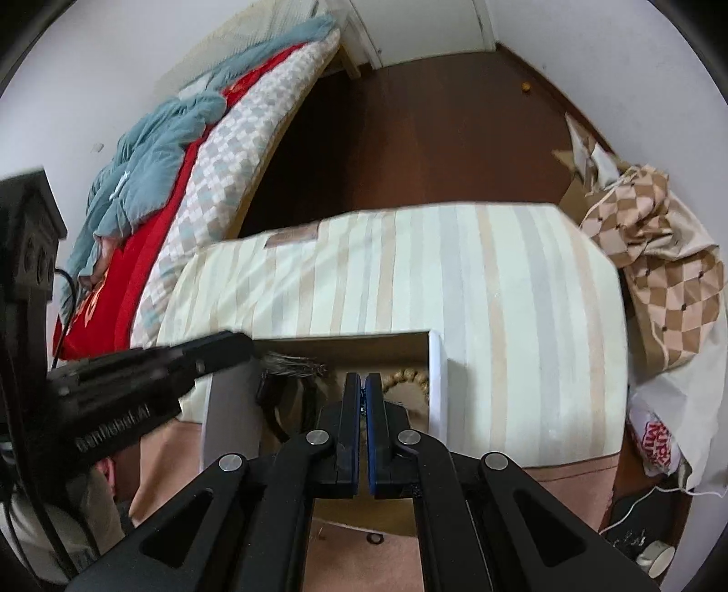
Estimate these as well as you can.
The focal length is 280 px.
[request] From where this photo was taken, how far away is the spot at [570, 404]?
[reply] around 158 millimeters
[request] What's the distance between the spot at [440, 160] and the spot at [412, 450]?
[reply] around 1051 millimeters
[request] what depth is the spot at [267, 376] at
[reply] around 228 millimeters
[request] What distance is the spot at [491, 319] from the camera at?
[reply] around 207 millimeters
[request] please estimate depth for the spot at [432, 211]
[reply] around 267 millimeters
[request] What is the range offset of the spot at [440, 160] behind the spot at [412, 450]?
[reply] around 831 millimeters
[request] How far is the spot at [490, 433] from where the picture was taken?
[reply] around 177 millimeters
